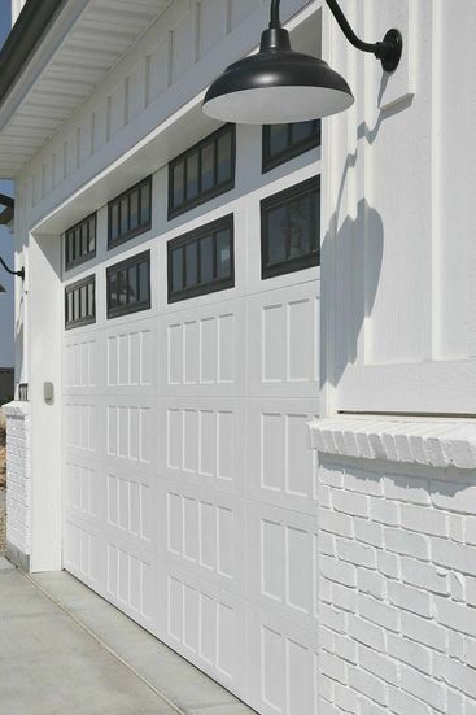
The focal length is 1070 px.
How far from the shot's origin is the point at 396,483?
352 centimetres

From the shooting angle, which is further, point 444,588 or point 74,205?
point 74,205

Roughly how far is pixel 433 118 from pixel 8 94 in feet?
17.9

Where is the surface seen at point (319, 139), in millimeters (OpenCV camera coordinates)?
(370, -987, 4877)

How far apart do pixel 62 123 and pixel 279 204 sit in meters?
4.16

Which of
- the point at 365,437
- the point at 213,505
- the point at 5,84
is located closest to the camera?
the point at 365,437

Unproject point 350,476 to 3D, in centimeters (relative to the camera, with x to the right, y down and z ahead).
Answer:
(41, 43, 386)

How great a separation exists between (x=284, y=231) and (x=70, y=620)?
4.01 metres

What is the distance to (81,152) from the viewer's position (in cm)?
852

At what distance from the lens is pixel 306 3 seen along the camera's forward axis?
453 cm

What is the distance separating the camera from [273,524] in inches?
211

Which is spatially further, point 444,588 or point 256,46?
point 256,46

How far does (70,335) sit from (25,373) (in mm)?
902

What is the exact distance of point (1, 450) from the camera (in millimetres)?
19601

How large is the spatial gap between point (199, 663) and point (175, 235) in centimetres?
273

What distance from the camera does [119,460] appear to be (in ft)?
27.2

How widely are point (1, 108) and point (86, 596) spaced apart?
4.09 metres

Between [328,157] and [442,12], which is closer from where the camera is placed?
[442,12]

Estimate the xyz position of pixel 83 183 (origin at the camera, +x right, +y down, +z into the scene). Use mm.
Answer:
(-1206, -1357, 8356)

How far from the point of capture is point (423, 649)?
3.33 m

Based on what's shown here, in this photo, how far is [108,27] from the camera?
665 centimetres

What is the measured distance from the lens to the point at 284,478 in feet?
17.1

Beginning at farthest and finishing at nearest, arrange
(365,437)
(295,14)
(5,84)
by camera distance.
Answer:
(5,84)
(295,14)
(365,437)
